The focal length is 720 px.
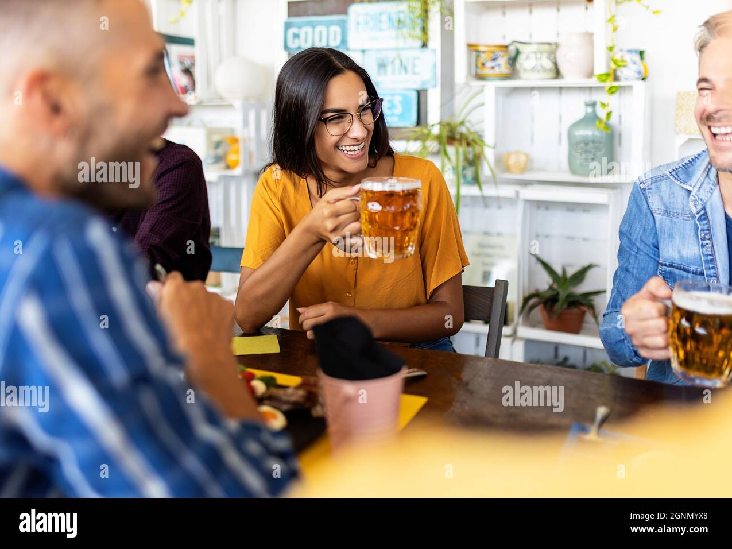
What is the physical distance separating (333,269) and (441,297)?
1.13 feet

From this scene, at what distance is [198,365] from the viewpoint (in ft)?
3.40

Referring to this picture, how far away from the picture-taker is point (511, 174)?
3.62 meters

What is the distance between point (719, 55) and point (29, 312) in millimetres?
1712

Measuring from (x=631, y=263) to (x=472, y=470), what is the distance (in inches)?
40.6

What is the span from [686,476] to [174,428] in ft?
2.63

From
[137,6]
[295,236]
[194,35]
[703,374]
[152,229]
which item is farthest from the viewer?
[194,35]

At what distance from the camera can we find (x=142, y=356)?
709 mm

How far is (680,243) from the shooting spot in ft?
6.17

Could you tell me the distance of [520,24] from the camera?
369 centimetres

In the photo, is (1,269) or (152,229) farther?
(152,229)

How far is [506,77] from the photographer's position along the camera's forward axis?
3.53 metres

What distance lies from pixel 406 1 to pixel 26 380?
343cm

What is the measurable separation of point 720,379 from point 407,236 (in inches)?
30.8

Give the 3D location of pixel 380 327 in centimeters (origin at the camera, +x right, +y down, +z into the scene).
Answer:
(4, 14, 195)

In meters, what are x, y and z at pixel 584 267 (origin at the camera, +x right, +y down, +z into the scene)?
(1.12, -0.04, 3.69)

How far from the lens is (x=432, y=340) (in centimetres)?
217

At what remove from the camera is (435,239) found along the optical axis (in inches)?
88.6

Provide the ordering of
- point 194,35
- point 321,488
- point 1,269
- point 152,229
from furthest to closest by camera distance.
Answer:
point 194,35, point 152,229, point 321,488, point 1,269

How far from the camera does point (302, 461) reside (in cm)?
114

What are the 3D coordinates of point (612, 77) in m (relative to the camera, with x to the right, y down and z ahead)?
(1.13, -0.91, 3.30)

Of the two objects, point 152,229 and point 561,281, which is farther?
point 561,281

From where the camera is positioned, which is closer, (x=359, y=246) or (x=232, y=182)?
(x=359, y=246)
